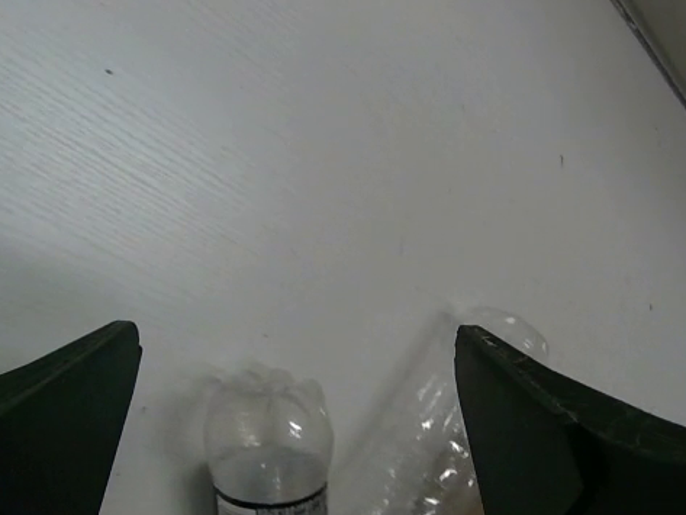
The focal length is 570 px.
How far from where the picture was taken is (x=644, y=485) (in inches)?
2.54

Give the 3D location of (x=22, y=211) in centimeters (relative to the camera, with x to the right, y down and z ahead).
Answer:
(-13.6, -2.0, 23.5)

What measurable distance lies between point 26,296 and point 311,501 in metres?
0.154

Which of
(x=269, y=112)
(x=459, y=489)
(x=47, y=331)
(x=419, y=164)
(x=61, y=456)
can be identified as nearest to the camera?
(x=61, y=456)

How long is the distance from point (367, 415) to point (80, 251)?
0.194 m

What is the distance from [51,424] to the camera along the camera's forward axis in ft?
0.326

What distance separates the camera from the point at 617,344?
1.765 ft

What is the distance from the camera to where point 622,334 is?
1.784ft

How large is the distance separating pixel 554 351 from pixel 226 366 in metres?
0.299

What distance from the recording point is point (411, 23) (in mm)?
375

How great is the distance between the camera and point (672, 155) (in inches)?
23.88

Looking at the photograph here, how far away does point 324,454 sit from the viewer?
261mm

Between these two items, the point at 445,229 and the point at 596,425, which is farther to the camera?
the point at 445,229

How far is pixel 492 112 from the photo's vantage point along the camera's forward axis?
1.394ft

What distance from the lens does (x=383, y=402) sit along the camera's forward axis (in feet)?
1.170

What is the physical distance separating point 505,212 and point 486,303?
7.1 centimetres

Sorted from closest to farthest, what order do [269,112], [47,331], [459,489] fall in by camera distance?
[47,331], [269,112], [459,489]

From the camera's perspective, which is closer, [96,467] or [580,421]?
[580,421]

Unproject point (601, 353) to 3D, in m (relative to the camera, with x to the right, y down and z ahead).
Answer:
(0.232, 0.086, 0.520)

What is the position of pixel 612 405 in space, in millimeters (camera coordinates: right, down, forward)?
(43, 24, 92)

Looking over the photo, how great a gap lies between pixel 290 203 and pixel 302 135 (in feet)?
0.130

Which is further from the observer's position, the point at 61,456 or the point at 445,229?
the point at 445,229

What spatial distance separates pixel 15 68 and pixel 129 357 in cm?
16.2
